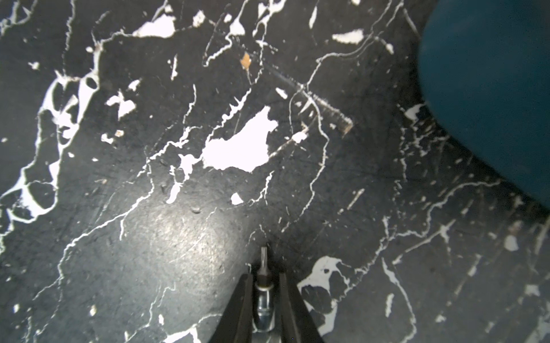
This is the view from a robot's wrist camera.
The range from the camera to the spot at (x=268, y=325) is 2.5 inches.
The segment joining the spot at (x=342, y=77) and the spot at (x=176, y=297) has a length of 5.4 inches.
The range from the camera to the spot at (x=176, y=297) is 4.0 inches.
The spot at (x=55, y=129) sits 4.1 inches from the camera.
From the lens, the spot at (x=153, y=230) is about 4.0 inches away.
The spot at (x=153, y=230) and the spot at (x=55, y=129) are 2.9 inches apart.
distance from the spot at (x=450, y=201) to the spot at (x=348, y=270) is roughly 2.4 inches
